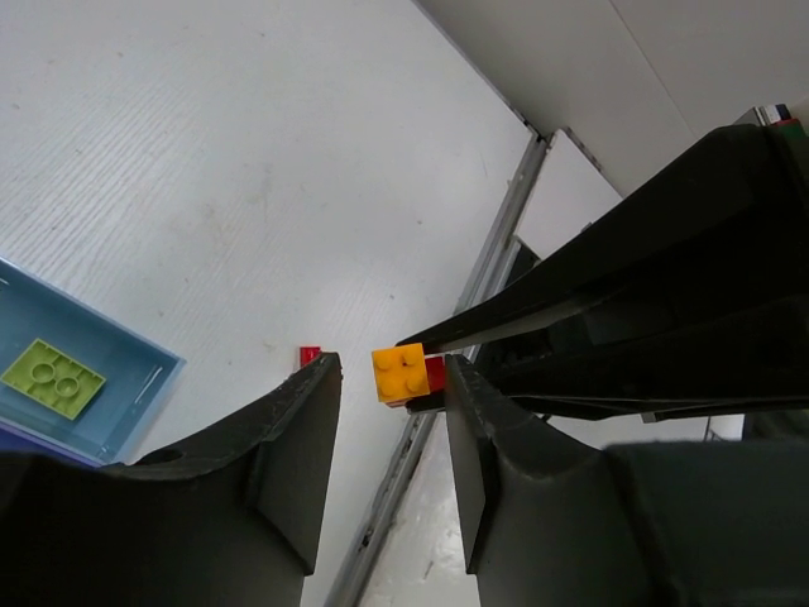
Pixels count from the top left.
Of left or right, which half of the picture contains the part of the light blue bin at pixel (x=139, y=369)? -> left
Which direction, left or right, would a camera pan that heads away from the light blue bin at pixel (x=139, y=369)? -> right
